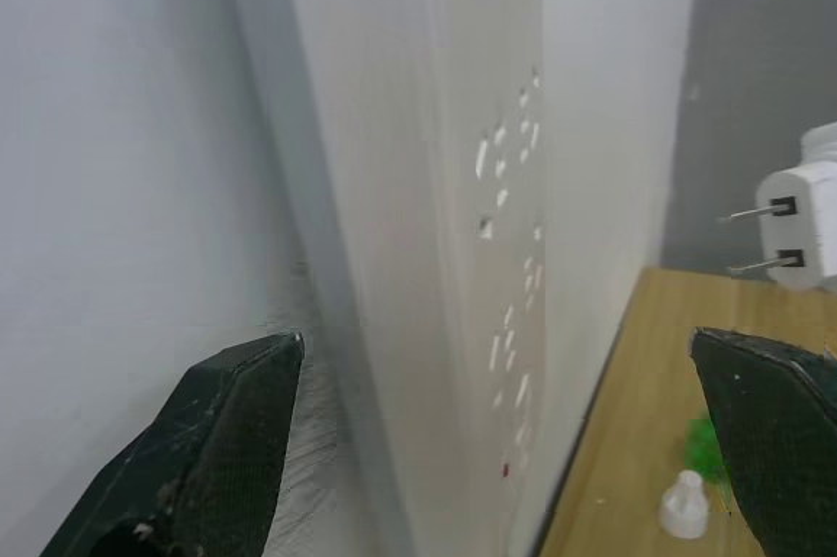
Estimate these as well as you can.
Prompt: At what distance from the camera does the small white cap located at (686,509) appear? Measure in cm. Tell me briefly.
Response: The small white cap located at (686,509) has a depth from the camera of 32 cm.

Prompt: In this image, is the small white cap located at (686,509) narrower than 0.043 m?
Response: Yes.

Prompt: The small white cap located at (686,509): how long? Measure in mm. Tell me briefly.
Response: The longest side of the small white cap located at (686,509) is approximately 39 mm.

